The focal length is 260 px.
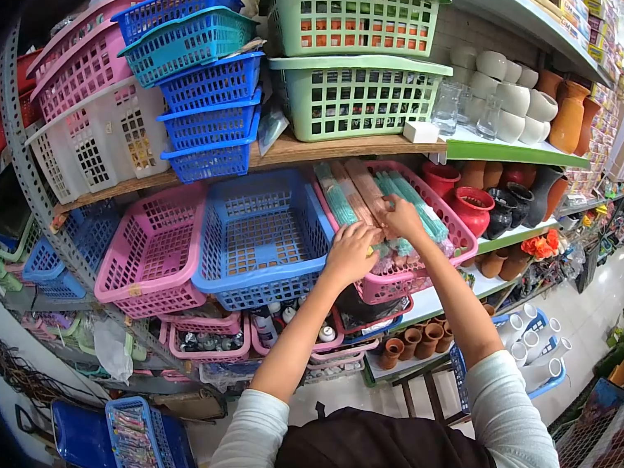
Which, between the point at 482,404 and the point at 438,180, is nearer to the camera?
the point at 482,404

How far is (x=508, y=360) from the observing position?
0.254 m

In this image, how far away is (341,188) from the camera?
0.629 meters

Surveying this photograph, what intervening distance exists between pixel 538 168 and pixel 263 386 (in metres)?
1.121

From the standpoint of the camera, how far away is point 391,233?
1.644 ft

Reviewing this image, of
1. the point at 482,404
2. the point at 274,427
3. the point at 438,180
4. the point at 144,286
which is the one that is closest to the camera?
the point at 482,404

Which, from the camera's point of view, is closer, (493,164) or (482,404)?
(482,404)

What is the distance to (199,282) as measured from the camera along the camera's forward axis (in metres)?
0.468

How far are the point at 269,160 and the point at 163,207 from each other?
57.1 centimetres

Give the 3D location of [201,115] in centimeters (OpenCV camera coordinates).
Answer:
(-15.7, -15.9, 29.8)

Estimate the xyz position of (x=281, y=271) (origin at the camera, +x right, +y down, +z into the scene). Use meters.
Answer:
(-0.057, 0.068, 0.467)

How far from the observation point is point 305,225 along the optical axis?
0.744 m

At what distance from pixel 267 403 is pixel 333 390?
1118 millimetres

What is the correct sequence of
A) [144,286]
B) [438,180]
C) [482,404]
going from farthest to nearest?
1. [438,180]
2. [144,286]
3. [482,404]

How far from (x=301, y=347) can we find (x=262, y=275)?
14.9 centimetres

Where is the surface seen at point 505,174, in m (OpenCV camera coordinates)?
(0.704, -0.223, 0.714)

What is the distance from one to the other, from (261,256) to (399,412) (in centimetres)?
119.6

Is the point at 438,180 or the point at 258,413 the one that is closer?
the point at 258,413

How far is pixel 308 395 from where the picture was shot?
4.101ft

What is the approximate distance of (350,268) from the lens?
1.449ft

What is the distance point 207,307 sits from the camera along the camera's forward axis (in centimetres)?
71.6

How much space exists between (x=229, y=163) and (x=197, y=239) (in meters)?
0.280

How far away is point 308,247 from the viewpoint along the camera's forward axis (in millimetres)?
695
